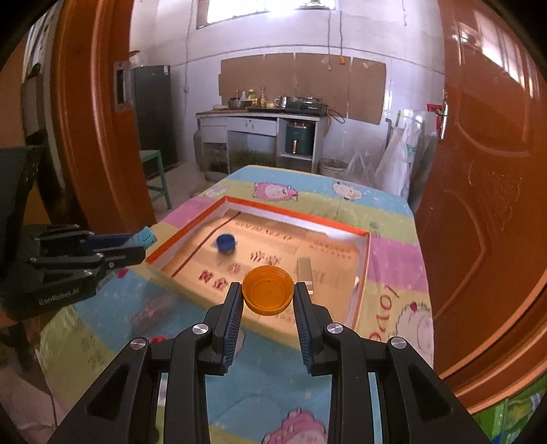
Input: I need to know which of point x=289, y=219 and point x=359, y=163 is farther from the camera. Format: JSON
Output: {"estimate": "point x=359, y=163"}
Input: I need to know which of point x=235, y=376 and point x=298, y=58 is farther from the camera. Format: JSON
Output: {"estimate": "point x=298, y=58"}
Input: I need to know which of point x=227, y=62 and point x=256, y=362 is farther from the camera. Format: JSON
Output: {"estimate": "point x=227, y=62"}
Input: Compute the depth of point x=396, y=160 in camera coordinates. Measure in metres. Format: JSON
Output: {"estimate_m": 1.151}
